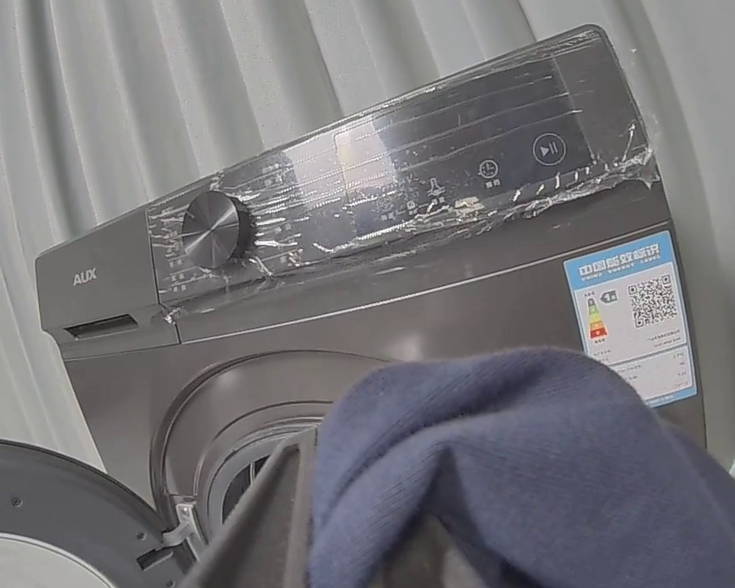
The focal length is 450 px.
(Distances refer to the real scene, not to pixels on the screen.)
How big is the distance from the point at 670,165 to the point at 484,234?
2.032ft

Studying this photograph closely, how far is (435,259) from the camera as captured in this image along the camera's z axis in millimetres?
285

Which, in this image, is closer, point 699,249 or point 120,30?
point 699,249

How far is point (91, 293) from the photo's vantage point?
40.0 cm

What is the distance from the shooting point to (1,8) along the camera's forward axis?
3.206 ft

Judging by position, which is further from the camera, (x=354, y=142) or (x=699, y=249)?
(x=699, y=249)

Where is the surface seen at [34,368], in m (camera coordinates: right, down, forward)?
(-1.086, 0.295, 1.271)

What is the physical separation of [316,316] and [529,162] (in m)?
0.178

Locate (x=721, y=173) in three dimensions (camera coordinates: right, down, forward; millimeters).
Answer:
(655, -188, 690)

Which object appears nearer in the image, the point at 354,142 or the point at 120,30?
the point at 354,142

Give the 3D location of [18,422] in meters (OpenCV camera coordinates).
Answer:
(-1.276, 0.543, 1.401)

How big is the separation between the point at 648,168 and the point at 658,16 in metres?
0.707

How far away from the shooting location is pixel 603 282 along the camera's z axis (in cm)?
26.0

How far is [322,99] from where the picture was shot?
2.734 ft

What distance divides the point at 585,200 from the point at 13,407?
190.6cm

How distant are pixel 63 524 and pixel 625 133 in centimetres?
55.4

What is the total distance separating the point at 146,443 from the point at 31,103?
43.53 inches

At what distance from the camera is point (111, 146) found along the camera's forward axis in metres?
0.975

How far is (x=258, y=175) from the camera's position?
1.037 ft

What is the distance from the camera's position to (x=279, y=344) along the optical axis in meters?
0.345

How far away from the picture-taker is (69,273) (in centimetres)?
41.4

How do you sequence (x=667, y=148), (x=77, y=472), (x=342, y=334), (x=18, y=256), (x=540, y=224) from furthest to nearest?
(x=18, y=256), (x=667, y=148), (x=77, y=472), (x=342, y=334), (x=540, y=224)

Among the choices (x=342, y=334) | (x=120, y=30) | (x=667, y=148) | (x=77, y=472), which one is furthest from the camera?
(x=120, y=30)
